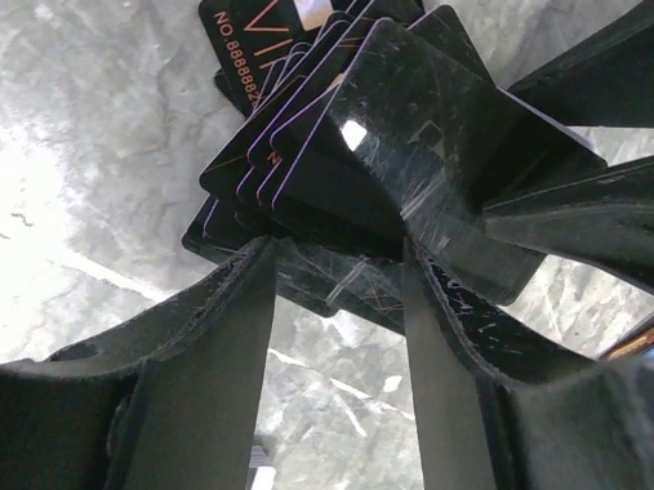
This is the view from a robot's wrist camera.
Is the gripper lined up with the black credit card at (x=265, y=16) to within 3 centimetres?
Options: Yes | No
No
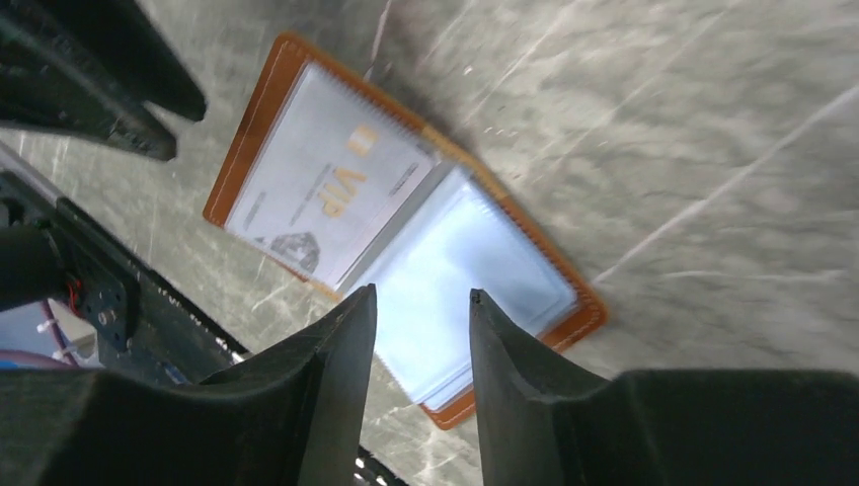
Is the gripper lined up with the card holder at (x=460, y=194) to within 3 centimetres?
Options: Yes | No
Yes
